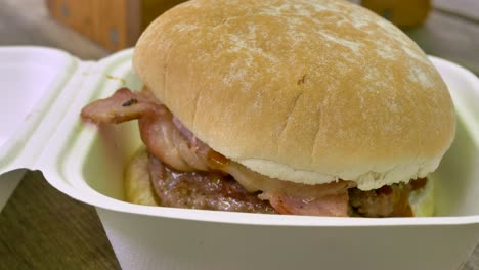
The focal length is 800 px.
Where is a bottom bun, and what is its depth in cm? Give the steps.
Pixel: (148, 196)
Endpoints: (127, 178), (431, 203)
Size in pixels = √((431 − 127)² + (203 − 178)²) = 305 px
Actual size ≈ 10.3 cm
Distance from the camera = focal length × actual size / size in pixels = 800 × 10.3 / 305 = 27.0 cm
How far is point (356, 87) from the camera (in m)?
0.238
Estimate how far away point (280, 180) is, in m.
0.243
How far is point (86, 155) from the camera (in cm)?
25.3
